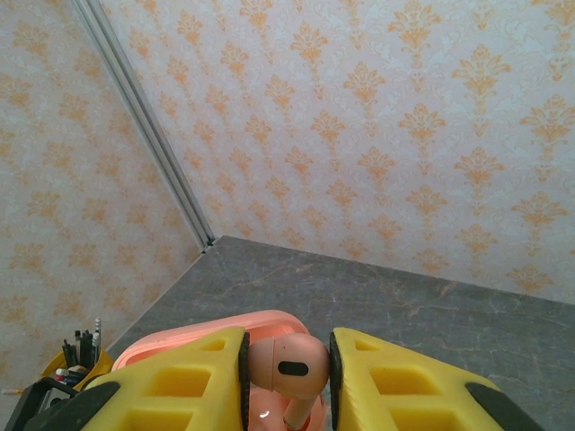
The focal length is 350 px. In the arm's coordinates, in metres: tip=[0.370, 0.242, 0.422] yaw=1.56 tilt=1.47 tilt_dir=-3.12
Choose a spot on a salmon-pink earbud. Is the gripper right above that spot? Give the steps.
Salmon-pink earbud: pixel (286, 364)
Where the gripper would land: (292, 344)
Error right in the picture ≈ -0.001 m
Error up in the picture ≈ -0.007 m
Picture right, in the arm's axes = (cos(yaw), sin(yaw)) = (cos(1.56), sin(1.56)) = (0.011, 1.000)
Picture up, in the arm's axes = (-sin(yaw), cos(yaw)) = (-1.000, 0.011)
Move = error right × picture right + error up × picture up = -0.001 × (0.011, 1.000) + (-0.007) × (-1.000, 0.011) = (0.007, -0.001) m
New position = tip + move = (0.370, 0.242) + (0.007, -0.001) = (0.377, 0.241) m
Length of the move = √(0.007² + (-0.001)²) = 0.007 m
Lined up (within 0.02 m)? 0.007 < 0.02, so yes
